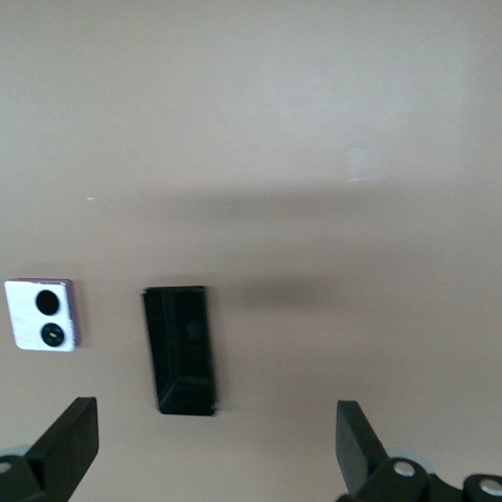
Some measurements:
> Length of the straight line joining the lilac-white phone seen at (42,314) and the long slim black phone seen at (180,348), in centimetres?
16.5 centimetres.
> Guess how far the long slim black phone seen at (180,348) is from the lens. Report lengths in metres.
0.456 metres.
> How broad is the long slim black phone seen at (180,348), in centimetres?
7.0 centimetres.
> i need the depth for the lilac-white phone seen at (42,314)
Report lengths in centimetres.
46.5 centimetres.
